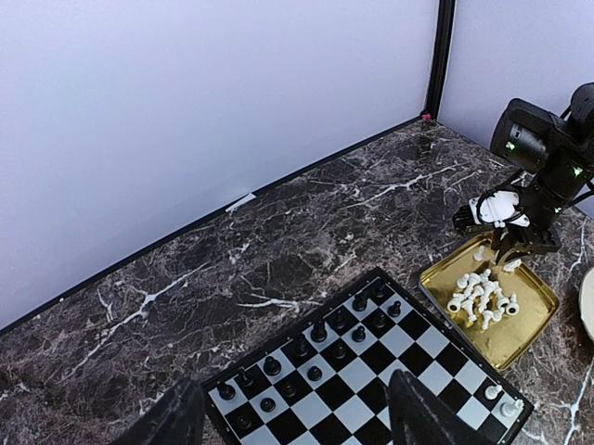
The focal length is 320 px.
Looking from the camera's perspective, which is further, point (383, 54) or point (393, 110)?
point (393, 110)

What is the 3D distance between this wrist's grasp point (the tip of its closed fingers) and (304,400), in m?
0.24

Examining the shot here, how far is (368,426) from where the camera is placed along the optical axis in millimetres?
271

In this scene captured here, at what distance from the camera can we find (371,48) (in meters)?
0.56

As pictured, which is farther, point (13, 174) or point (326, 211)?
point (326, 211)

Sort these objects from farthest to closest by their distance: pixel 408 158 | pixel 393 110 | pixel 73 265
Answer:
1. pixel 393 110
2. pixel 408 158
3. pixel 73 265

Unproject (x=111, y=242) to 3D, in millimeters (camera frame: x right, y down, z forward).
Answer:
(-286, 30, 460)

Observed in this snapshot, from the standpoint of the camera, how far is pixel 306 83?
0.52m

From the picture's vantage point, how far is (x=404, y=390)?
0.08 m

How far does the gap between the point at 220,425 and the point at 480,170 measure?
64.6 centimetres

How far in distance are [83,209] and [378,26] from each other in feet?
2.04

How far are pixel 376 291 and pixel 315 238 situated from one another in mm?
134

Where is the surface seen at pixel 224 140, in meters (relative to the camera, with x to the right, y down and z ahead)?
(-0.104, -0.133, 0.492)

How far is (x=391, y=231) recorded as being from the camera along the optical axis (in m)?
0.48

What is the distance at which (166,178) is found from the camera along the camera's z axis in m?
0.47

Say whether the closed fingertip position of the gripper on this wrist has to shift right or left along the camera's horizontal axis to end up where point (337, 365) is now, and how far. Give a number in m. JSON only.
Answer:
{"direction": "right", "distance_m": 0.050}

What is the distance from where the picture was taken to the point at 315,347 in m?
0.34

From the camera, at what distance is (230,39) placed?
1.301ft

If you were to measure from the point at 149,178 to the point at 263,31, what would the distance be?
11.05 inches

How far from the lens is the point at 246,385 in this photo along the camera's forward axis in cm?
31.0

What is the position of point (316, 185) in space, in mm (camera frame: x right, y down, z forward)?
(50, -67, 566)

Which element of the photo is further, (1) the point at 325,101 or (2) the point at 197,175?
(1) the point at 325,101

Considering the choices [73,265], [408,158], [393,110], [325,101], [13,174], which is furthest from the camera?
[393,110]

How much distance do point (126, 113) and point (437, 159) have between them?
0.58 m

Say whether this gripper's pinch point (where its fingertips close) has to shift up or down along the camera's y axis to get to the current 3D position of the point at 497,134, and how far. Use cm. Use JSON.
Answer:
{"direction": "up", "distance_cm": 15.3}

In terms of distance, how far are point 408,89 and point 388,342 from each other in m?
0.62

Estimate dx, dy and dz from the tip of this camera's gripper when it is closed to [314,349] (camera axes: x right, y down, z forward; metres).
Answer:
(0.026, 0.087, 0.247)
